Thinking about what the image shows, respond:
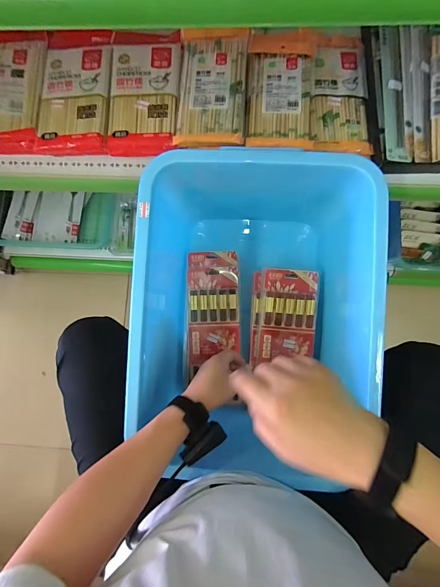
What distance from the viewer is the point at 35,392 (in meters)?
1.280

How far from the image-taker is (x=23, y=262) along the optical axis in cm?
104.7

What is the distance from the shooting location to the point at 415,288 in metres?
1.128

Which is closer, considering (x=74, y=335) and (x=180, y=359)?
(x=74, y=335)

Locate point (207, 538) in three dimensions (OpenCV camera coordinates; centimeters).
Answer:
(-1.3, 23.9, 30.4)

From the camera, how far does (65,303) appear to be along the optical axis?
126.3 centimetres

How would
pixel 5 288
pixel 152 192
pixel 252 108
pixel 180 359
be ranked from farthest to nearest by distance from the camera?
pixel 5 288 → pixel 180 359 → pixel 252 108 → pixel 152 192

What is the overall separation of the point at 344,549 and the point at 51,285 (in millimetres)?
1260

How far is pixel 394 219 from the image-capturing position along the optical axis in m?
0.803

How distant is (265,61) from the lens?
55.0 cm

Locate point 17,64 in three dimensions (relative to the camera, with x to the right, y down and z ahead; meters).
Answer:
(-0.371, -0.418, 0.569)

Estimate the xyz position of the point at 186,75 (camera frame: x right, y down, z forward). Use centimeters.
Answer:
(-5.9, -38.2, 54.6)

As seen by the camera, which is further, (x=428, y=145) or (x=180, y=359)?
(x=180, y=359)

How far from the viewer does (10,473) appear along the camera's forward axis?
3.878 ft

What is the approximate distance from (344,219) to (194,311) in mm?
346

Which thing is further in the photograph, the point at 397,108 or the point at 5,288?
the point at 5,288

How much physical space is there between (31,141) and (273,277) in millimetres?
508

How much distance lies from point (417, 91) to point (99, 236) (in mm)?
855

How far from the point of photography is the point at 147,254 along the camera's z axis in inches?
19.03

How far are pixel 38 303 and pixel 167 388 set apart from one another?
2.927ft

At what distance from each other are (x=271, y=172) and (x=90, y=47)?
41.0 cm

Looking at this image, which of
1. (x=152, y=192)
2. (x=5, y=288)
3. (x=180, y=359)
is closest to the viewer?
(x=152, y=192)

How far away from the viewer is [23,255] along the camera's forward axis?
1010mm
